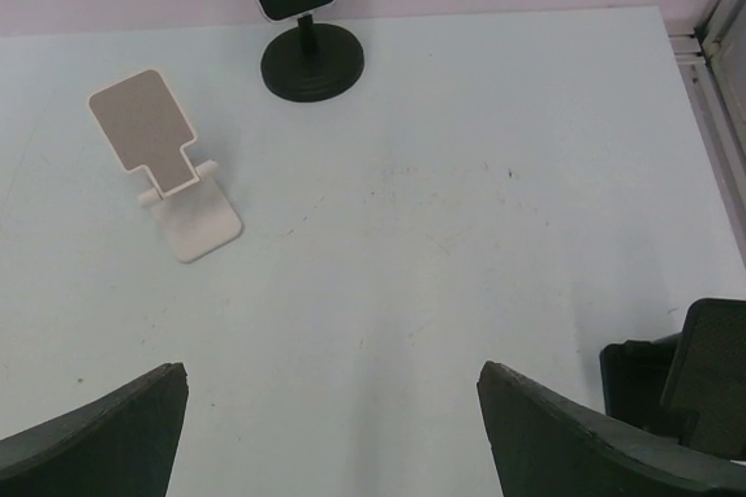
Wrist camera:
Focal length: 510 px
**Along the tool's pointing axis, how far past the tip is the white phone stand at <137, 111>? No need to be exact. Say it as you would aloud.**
eleven inches

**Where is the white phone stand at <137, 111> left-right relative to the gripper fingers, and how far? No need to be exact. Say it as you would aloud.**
six inches to the left

